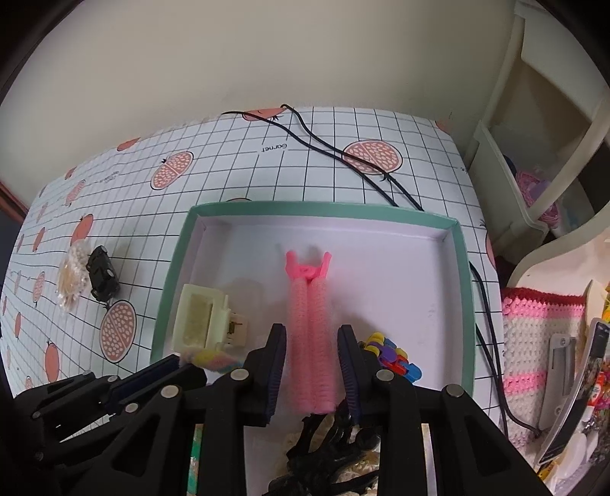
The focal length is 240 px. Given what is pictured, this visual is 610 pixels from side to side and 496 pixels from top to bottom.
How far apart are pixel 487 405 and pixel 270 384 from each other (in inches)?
7.60

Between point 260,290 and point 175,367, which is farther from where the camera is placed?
point 260,290

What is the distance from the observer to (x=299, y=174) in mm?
231

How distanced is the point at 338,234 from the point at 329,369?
11.5cm

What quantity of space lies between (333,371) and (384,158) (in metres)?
0.228

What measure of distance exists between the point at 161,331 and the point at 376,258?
18.2 centimetres

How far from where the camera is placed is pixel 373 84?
26.9cm

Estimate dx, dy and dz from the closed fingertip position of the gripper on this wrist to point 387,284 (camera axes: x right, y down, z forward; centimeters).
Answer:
(6.1, -2.4, 4.7)

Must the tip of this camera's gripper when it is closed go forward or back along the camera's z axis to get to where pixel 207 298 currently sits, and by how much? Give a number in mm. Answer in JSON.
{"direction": "forward", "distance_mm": 27}

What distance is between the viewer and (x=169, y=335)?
0.162 m

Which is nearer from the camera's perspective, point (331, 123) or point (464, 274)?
point (464, 274)

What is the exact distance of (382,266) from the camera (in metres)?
0.182

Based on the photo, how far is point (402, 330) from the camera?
16.3cm

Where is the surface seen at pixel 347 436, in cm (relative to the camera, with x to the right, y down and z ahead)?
(2.0, 8.9, 10.1)

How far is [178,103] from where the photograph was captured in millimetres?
305

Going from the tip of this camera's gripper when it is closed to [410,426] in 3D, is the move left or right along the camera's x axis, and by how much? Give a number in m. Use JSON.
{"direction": "right", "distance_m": 0.028}

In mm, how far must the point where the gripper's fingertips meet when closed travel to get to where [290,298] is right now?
26

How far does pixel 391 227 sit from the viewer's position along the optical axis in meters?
0.185

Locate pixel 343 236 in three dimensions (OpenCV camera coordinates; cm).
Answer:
(2.9, -2.7, 19.4)

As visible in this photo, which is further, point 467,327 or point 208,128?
point 208,128

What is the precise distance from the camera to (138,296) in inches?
7.54

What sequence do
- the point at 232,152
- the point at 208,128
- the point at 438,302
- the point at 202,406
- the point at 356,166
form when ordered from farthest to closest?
the point at 208,128 > the point at 232,152 > the point at 356,166 > the point at 438,302 > the point at 202,406

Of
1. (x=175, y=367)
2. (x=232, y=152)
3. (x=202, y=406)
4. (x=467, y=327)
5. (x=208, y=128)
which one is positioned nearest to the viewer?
(x=202, y=406)

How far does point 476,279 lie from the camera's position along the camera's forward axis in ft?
0.578

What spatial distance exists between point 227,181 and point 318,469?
0.268 meters

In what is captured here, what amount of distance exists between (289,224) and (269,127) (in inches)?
6.78

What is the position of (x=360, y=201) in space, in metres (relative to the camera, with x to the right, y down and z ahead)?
(0.049, -0.064, 0.213)
